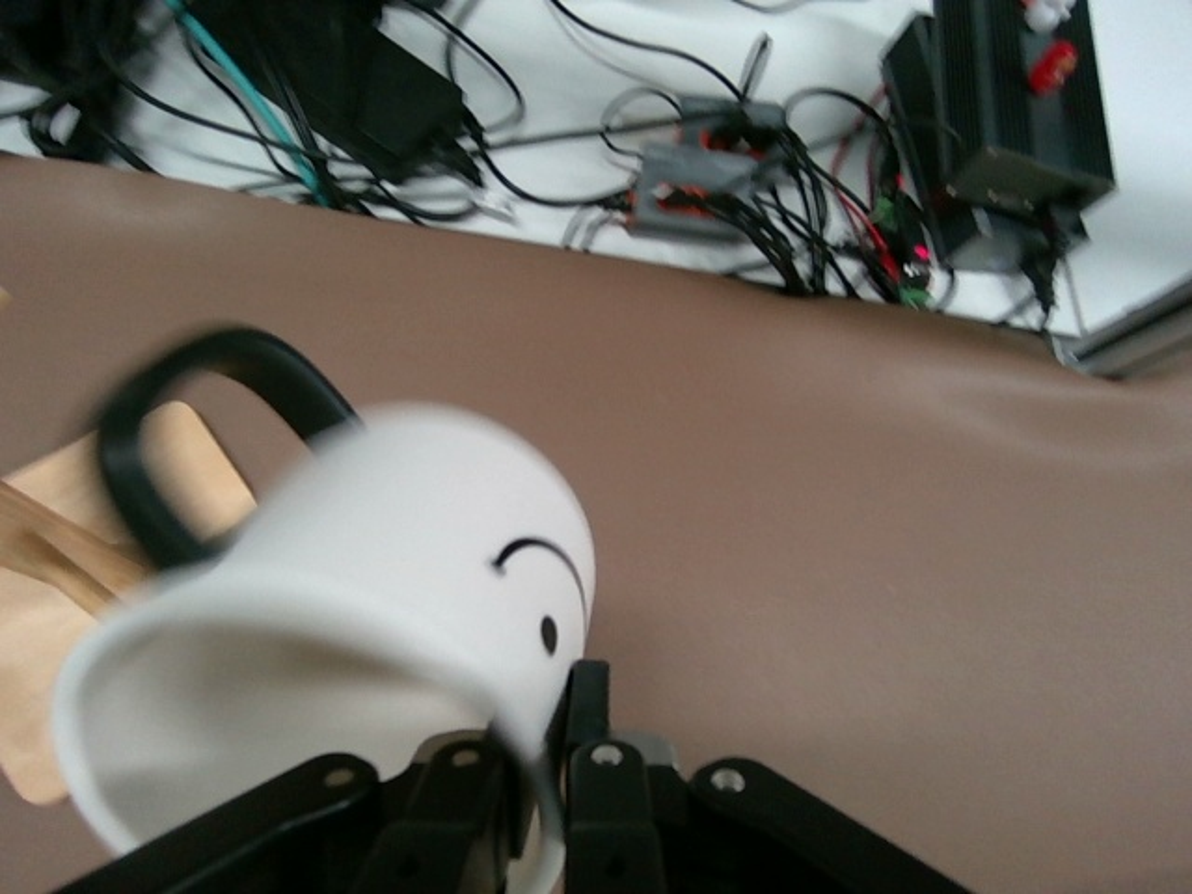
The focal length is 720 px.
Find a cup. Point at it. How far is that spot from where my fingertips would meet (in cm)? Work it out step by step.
Where the fingertips would meet: at (556, 727), depth ≈ 16.4 cm
Cup: at (399, 600), depth ≈ 11.7 cm
Forward = object depth - fingertip depth = 11.7 - 16.4 = -4.7 cm
Right of the fingertips ≈ -2.3 cm
Down from the fingertips ≈ -3.9 cm
Distance = sqrt(forward^2 + right^2 + down^2) = sqrt((-4.7)^2 + (-2.3)^2 + (-3.9)^2) = 6.5 cm
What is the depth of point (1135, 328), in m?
0.599
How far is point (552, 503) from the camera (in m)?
0.171
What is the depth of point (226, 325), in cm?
45.8
